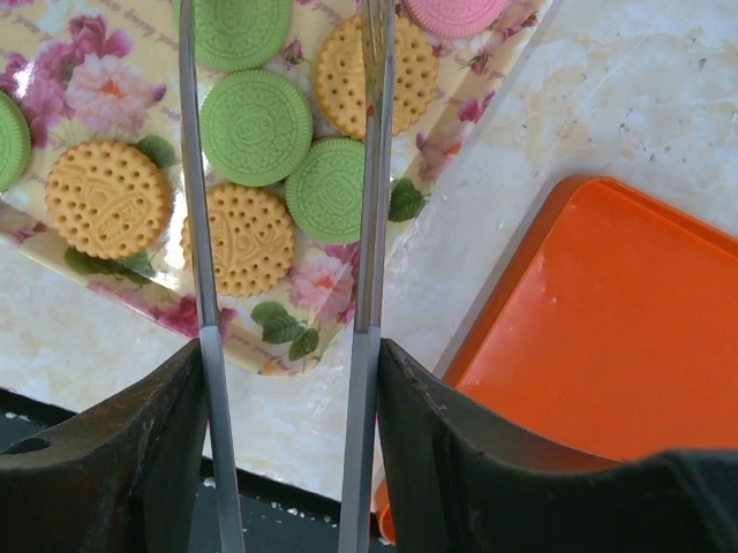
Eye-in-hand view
Prompt: Would shifting the gripper to the right, as the camera sees it, shrink its sideways misalignment with the orange cookie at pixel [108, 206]?
Response: no

Prompt: Suppose a camera move to centre the orange cookie is too small. Which side of centre will the orange cookie still be on, right or left?
Response: left

